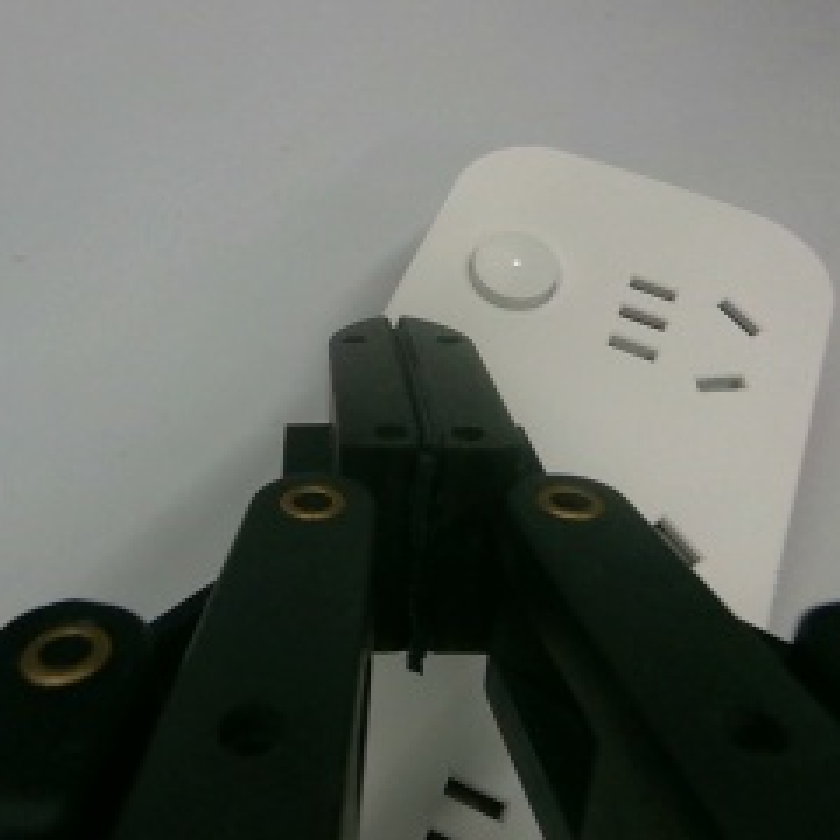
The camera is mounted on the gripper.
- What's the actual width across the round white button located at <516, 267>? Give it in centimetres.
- About 1.4 centimetres.
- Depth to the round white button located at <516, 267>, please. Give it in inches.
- I'd estimate 5.1 inches.
